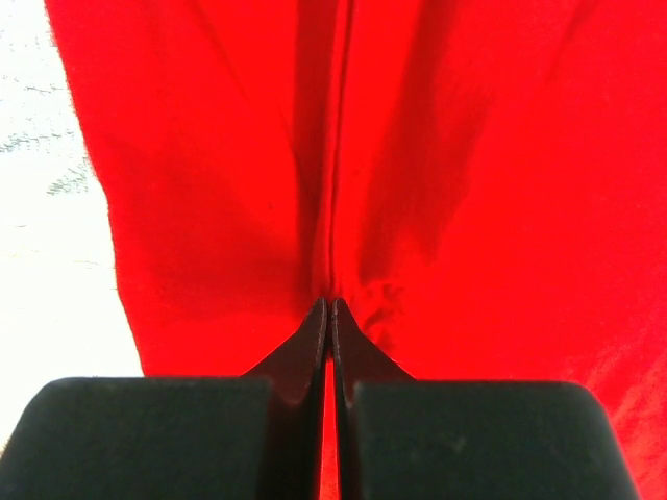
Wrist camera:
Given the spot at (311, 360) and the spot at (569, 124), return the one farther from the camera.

The spot at (569, 124).

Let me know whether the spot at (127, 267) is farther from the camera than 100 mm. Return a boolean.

True

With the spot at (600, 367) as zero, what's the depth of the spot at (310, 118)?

Approx. -57 mm.

